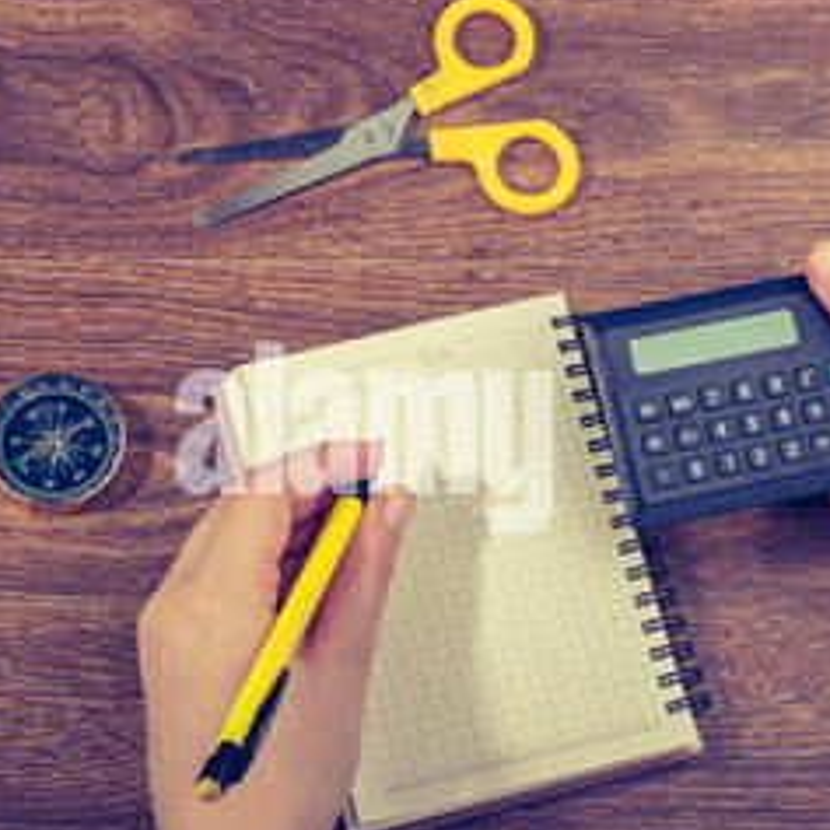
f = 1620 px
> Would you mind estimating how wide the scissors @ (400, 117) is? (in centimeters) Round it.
8 cm.
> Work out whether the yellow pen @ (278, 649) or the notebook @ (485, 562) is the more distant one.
The notebook.
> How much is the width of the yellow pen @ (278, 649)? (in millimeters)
10 mm.
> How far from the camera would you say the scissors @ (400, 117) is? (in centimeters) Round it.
65 cm.
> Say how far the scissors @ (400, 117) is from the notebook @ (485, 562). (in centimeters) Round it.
18 cm.
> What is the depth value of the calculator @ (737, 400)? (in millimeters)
620 mm.
